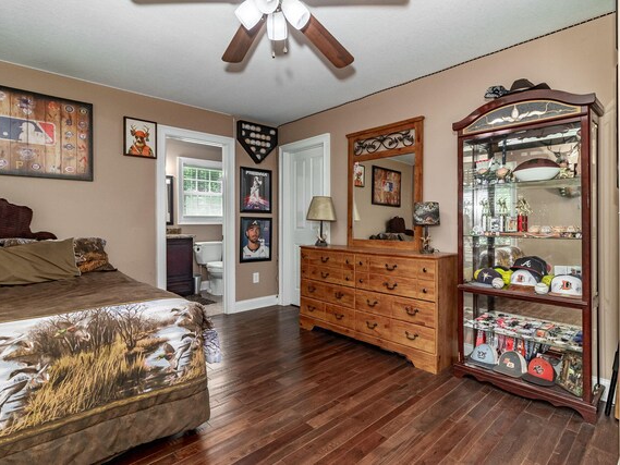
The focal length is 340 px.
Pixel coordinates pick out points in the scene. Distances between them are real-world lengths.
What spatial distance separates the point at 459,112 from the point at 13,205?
3.84 metres

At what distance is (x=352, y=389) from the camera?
2357 millimetres

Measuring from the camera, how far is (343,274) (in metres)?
3.30

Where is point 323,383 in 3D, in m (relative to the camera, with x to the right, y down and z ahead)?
(0.10, 1.09, 2.43)

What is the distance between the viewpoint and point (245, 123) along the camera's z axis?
440 cm

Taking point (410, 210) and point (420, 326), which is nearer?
point (420, 326)

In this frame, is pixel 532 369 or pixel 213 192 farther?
pixel 213 192

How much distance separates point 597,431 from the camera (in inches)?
73.1

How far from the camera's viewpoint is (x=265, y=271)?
4.68m

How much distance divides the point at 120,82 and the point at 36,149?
3.17ft

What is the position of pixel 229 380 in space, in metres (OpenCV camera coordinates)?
(-0.59, 1.08, 2.48)

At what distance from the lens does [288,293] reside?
4.75 meters

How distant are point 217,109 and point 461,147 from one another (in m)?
2.83

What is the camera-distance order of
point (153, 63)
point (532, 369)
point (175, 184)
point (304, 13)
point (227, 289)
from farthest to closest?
point (175, 184) > point (227, 289) > point (153, 63) > point (532, 369) > point (304, 13)

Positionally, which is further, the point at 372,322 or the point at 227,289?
the point at 227,289

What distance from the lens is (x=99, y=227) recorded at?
335 cm

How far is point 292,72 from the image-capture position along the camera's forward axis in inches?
119

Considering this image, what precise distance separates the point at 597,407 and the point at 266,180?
3.92m

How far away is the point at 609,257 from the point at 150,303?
2.79m

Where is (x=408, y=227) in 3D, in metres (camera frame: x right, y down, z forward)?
(0.93, -0.05, 3.21)

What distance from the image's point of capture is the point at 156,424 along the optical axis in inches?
66.7

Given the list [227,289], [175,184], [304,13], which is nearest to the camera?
[304,13]

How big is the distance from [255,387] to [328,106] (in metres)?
3.06
